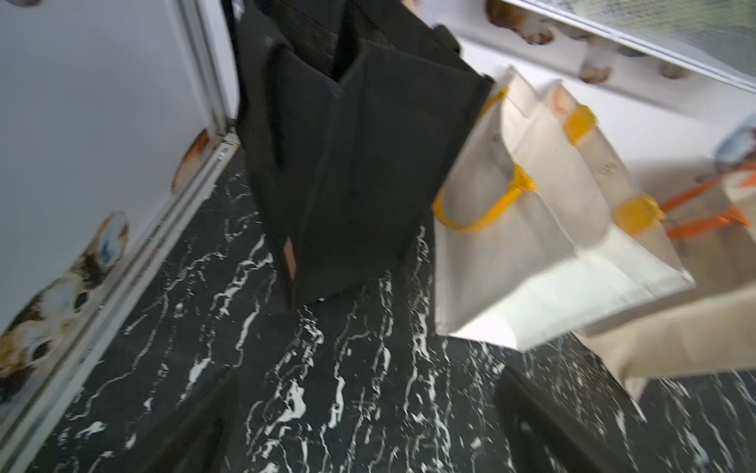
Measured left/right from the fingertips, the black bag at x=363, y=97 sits 0.5 cm to the left.
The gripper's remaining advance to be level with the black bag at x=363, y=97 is 18.8 cm.
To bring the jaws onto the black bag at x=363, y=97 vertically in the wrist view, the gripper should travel 8.1 cm up.
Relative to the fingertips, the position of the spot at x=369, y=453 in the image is lower.
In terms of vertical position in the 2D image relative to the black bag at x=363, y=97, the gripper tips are further down.
